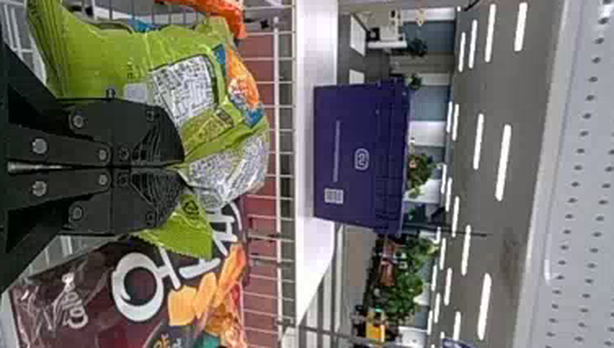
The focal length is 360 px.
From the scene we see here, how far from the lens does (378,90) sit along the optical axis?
116.6 centimetres

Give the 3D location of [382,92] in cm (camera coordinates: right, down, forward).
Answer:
(25.0, -27.0, 116.2)

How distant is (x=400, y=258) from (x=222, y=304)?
8858 mm

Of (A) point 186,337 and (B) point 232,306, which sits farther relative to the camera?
(B) point 232,306

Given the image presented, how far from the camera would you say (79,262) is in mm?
221

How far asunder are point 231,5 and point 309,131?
930 millimetres

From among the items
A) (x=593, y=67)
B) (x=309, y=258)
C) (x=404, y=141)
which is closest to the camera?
(x=593, y=67)

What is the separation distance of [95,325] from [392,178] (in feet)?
3.56

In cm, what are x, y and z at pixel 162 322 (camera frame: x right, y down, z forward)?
(-10.8, 11.1, 26.3)

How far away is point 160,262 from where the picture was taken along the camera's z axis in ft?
0.86

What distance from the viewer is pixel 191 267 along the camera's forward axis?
0.29 meters

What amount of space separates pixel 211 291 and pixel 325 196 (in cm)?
103.0

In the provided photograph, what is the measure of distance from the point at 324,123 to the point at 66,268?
3.607ft

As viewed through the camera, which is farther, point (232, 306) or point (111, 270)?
point (232, 306)

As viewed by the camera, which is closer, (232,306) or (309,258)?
(232,306)

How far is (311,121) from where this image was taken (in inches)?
49.17

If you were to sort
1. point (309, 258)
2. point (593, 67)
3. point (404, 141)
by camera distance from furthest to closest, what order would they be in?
point (309, 258) → point (404, 141) → point (593, 67)

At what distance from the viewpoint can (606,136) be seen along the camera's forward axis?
31.7cm

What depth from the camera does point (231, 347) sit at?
14.65 inches

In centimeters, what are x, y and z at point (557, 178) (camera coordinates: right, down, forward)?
(23.8, 0.5, 33.5)

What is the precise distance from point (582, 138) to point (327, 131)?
0.97m

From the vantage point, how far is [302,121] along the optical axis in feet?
3.86

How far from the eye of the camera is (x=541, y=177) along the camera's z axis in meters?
0.34
